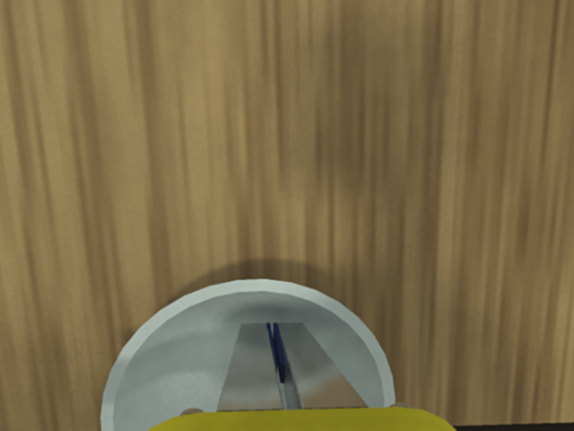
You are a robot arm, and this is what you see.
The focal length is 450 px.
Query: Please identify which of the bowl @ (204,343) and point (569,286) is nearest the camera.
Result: The bowl @ (204,343).
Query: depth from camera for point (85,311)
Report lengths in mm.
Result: About 124 mm.
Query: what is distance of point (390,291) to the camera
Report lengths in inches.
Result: About 5.4 in.
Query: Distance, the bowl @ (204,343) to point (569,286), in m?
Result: About 0.114 m.
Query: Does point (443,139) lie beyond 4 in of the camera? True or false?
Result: True.
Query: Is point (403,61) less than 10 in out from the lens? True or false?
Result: True.
